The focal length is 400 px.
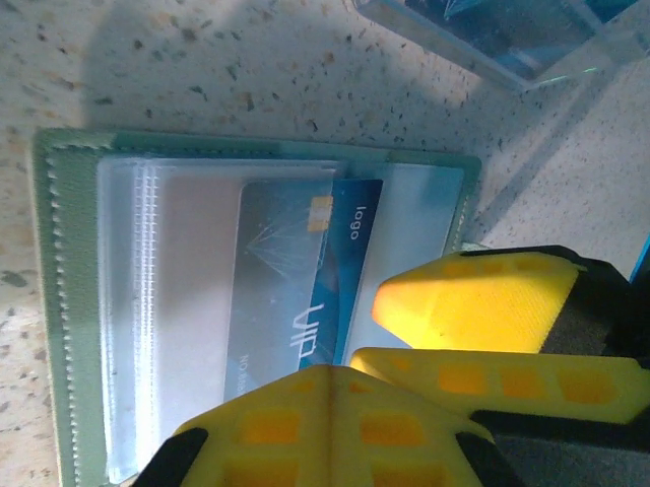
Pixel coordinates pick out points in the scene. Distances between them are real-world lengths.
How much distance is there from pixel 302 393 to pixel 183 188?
53 millimetres

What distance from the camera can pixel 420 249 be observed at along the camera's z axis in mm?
167

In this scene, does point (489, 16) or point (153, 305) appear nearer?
point (153, 305)

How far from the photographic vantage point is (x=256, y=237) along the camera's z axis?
0.361 ft

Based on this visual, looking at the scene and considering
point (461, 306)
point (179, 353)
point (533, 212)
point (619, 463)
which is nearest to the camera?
point (619, 463)

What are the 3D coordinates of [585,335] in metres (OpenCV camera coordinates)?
(0.082, 0.029, 0.123)

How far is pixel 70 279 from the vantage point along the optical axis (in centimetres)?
8.9

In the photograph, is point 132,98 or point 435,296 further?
point 435,296

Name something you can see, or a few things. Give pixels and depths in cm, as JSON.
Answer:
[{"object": "flat grey-green folding card holder", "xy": [71, 305], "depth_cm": 9.0}]

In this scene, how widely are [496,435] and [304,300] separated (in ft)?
0.24

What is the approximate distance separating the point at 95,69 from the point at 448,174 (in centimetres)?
12.8

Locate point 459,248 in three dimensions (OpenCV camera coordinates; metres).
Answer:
(0.065, 0.002, 0.191)

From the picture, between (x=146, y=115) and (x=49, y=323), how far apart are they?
53 mm

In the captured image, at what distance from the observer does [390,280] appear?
13.8 cm

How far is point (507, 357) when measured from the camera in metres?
0.09

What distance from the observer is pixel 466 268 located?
0.13 m

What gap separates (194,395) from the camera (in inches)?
4.59

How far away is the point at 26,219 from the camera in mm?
84
